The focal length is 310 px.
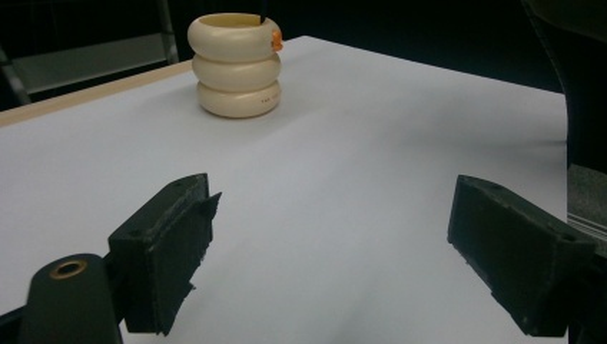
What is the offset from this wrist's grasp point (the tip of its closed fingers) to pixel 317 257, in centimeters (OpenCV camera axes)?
(0.0, 5.3, 10.7)

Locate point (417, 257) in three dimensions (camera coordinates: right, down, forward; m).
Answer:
(0.083, 0.062, 0.225)

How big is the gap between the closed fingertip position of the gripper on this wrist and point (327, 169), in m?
0.190

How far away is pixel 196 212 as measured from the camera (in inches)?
3.36

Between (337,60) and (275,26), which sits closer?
(275,26)

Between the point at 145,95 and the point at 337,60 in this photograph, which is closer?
the point at 145,95

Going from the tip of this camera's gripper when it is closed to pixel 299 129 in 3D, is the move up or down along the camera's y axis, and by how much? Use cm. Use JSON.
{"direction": "up", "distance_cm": 5.6}

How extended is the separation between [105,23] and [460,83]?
1684 millimetres

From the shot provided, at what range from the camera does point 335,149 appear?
331 millimetres

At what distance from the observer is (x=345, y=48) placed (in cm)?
62.4

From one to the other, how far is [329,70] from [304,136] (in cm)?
21.8

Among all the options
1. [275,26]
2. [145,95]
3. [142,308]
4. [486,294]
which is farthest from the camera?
[145,95]

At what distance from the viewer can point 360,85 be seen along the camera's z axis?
47.5cm

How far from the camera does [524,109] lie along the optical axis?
440 millimetres

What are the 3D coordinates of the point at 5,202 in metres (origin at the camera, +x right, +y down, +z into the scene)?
(-0.234, 0.024, 0.242)

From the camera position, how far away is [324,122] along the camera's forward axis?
14.83 inches

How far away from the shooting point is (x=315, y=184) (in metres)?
0.285

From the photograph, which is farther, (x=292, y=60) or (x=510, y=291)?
(x=292, y=60)

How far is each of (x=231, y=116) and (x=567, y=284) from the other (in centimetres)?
34.3

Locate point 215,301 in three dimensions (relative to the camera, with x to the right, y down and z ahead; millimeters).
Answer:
(-54, 79, 189)

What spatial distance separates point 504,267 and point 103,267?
92 millimetres

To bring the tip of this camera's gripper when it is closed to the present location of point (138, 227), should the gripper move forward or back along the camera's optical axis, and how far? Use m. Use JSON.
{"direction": "back", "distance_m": 0.048}

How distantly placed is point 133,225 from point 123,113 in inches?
14.03

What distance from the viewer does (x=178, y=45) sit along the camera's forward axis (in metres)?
1.780

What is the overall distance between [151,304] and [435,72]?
1.911 feet

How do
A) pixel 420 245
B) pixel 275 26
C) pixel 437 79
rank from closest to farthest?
pixel 420 245
pixel 275 26
pixel 437 79

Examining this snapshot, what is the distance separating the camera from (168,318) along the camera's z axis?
71mm
